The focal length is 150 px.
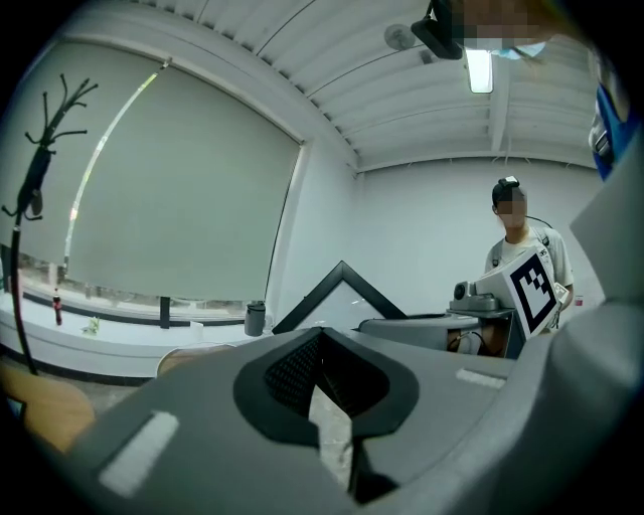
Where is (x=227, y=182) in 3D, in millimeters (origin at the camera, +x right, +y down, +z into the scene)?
(-802, -609, 1125)

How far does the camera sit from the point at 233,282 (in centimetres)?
125.0

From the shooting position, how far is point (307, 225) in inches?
62.98

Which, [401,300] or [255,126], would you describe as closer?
[255,126]

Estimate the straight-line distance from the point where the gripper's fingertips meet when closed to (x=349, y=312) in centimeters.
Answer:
4.4

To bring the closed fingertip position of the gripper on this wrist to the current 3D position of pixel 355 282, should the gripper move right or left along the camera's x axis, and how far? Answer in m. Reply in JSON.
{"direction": "right", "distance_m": 0.029}

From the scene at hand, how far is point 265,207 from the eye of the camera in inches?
56.43

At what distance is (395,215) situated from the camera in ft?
6.10

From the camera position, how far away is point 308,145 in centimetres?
161.8

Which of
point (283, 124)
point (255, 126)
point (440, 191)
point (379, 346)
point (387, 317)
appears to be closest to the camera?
point (379, 346)

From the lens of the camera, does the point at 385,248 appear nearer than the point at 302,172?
No

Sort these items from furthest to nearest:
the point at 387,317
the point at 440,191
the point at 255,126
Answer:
the point at 440,191 → the point at 255,126 → the point at 387,317

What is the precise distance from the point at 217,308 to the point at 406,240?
2.27 m

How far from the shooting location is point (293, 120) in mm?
1371

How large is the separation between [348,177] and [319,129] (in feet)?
2.73

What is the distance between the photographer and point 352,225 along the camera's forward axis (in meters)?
2.22

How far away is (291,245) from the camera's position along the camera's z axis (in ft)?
4.80

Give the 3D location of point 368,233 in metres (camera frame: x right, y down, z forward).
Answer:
(0.659, -0.268, 2.047)

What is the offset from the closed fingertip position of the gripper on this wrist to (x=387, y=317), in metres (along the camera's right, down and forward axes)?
(0.059, 0.012, 0.030)

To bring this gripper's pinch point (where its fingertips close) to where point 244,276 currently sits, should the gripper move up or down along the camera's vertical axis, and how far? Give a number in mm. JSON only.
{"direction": "down", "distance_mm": 161}

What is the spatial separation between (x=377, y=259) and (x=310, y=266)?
0.89 m

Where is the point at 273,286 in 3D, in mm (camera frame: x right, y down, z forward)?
(-482, 333, 1475)

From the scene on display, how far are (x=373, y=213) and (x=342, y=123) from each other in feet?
4.23

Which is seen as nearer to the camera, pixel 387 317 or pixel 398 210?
pixel 387 317

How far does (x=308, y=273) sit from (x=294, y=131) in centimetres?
168.0

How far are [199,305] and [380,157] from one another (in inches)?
114.33

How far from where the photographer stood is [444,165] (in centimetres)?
151.7
